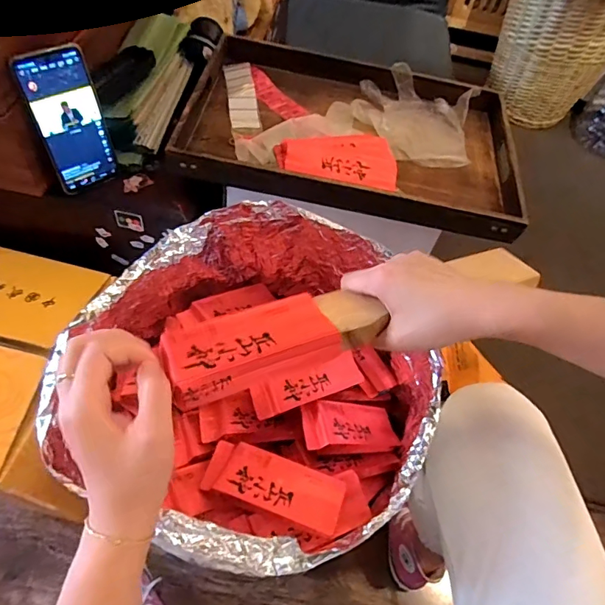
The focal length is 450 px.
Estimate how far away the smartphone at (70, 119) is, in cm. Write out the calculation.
Opposite edges: (40, 49), (98, 183)
Real size across the line of sight ~ 17.4 cm
Apparent size = sqrt((98 - 40)**2 + (183 - 49)**2) = 146 px
Depth = focal length * real size / apparent size = 450 * 17.4 / 146 = 53.6 cm
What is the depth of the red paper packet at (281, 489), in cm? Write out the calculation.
Opposite edges: (210, 461), (340, 511)
Real size across the line of sight ~ 13.8 cm
Apparent size = sqrt((340 - 210)**2 + (511 - 461)**2) = 139 px
Depth = focal length * real size / apparent size = 450 * 13.8 / 139 = 44.7 cm
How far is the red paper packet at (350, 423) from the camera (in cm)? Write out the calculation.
Opposite edges: (303, 434), (397, 435)
Real size across the line of sight ~ 10.9 cm
Apparent size = sqrt((397 - 303)**2 + (435 - 434)**2) = 94 px
Depth = focal length * real size / apparent size = 450 * 10.9 / 94 = 52.2 cm
